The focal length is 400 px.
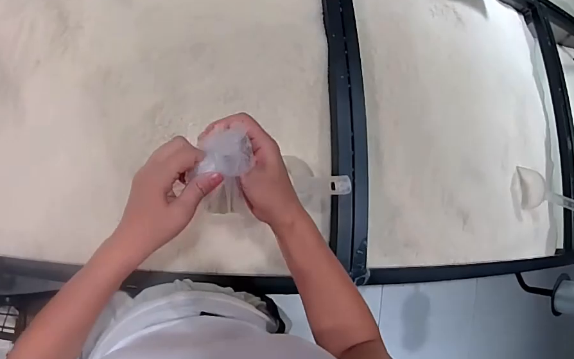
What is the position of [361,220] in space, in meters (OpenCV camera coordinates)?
(0.137, 0.072, 0.705)

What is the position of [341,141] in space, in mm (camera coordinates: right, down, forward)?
(102, -67, 718)

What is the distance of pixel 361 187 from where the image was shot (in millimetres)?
712

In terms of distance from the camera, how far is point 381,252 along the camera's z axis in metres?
0.80

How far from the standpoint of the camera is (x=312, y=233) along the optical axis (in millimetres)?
449

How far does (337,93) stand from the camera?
729mm

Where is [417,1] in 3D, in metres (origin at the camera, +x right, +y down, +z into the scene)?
(0.355, -0.430, 0.890)

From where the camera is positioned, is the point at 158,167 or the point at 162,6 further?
the point at 162,6

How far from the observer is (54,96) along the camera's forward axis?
57.7cm

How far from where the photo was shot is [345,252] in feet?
2.27

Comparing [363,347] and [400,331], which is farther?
[400,331]

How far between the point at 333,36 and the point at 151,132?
40.3 cm

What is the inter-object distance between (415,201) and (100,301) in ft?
2.18

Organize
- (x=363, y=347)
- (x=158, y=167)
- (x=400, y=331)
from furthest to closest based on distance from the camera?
(x=400, y=331)
(x=363, y=347)
(x=158, y=167)

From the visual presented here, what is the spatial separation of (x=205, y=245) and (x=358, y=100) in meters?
0.39

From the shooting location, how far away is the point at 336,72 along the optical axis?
2.432ft

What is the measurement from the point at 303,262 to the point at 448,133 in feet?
1.89

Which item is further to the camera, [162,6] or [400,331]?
[400,331]

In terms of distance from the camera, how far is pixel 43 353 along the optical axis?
1.041ft

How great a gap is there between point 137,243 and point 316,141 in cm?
46.1

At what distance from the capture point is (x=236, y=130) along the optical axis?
0.39 m

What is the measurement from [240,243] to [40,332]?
386 mm

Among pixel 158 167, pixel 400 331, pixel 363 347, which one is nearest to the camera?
pixel 158 167
